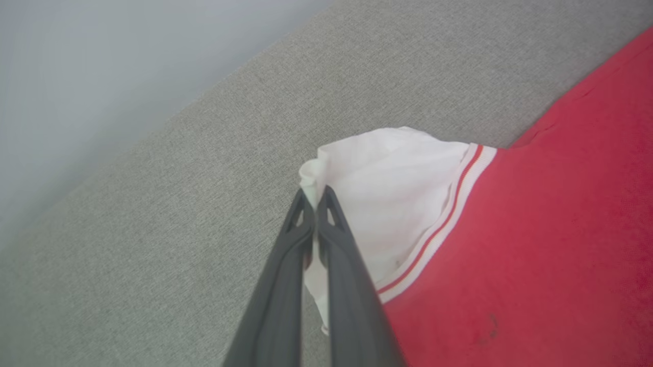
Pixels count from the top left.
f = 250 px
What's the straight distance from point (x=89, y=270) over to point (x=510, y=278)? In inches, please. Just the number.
12.8
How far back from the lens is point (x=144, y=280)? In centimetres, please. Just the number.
18.9
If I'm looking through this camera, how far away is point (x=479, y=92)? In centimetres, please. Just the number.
20.9
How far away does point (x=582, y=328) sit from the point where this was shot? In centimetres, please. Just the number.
15.3
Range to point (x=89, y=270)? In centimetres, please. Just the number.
19.8
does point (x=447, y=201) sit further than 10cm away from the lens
yes
